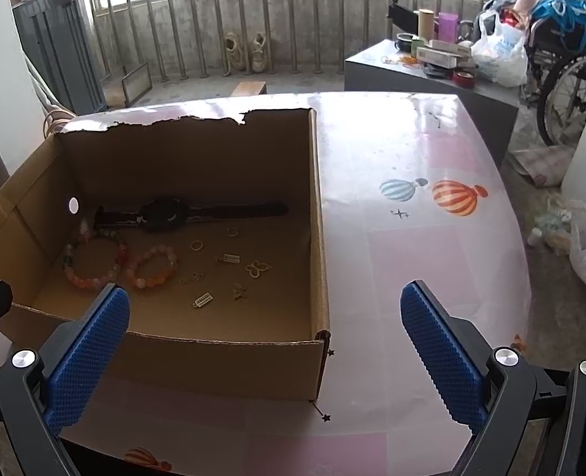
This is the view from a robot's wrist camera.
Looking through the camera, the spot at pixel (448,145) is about 45.9 cm away.
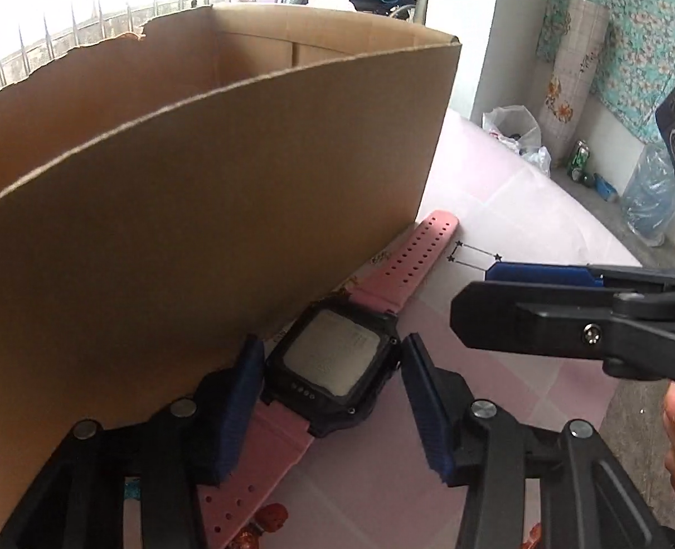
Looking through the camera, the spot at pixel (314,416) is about 11.2 cm away.
